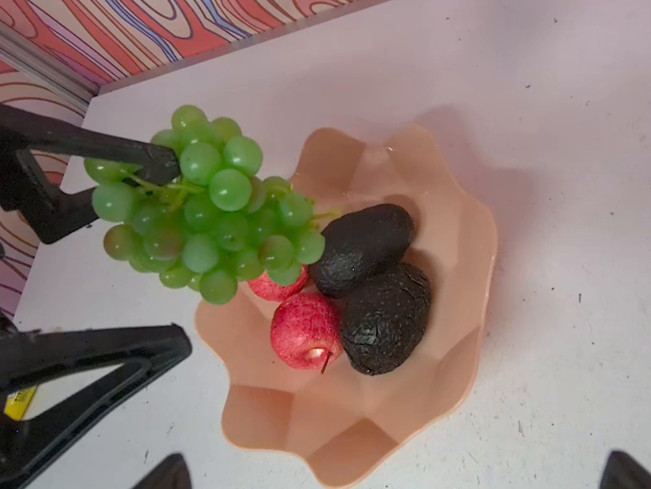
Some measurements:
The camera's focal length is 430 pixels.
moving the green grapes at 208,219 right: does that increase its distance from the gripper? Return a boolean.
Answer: False
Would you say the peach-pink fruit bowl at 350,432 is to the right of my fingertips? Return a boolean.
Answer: False
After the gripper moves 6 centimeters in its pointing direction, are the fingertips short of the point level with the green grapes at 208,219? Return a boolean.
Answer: True
